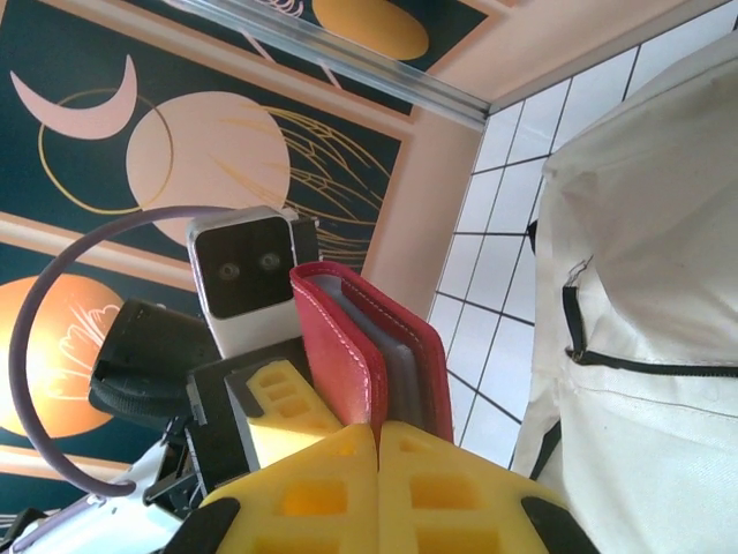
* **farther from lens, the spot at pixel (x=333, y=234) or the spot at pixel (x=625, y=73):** spot at pixel (x=333, y=234)
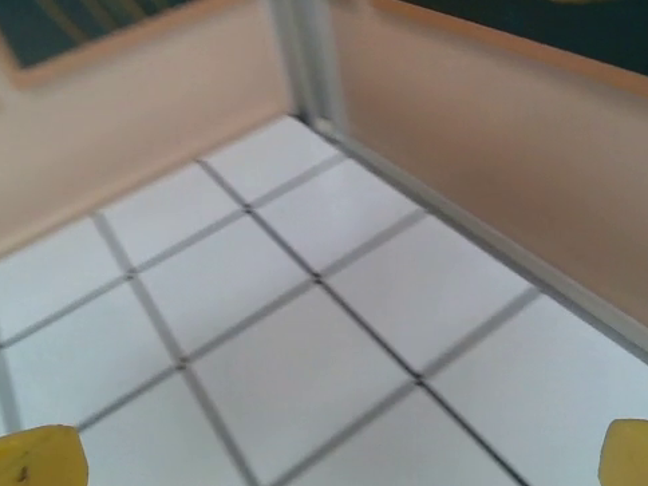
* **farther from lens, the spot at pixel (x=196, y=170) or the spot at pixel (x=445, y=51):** spot at pixel (x=196, y=170)
